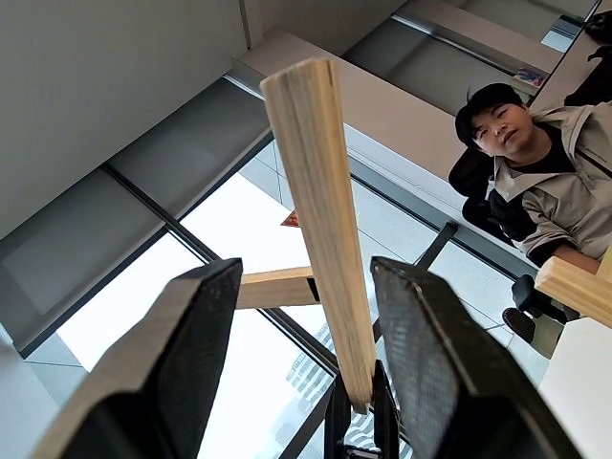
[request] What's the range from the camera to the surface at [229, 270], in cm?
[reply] Maybe 8.5 centimeters.
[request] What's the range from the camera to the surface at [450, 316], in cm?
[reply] Maybe 6.2 centimeters.
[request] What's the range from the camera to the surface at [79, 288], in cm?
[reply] Maybe 161.4 centimeters.
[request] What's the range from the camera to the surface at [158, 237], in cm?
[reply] Maybe 174.7 centimeters.
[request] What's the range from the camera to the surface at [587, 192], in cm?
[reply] Maybe 85.6 centimeters.
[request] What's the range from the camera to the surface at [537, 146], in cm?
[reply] Maybe 89.9 centimeters.
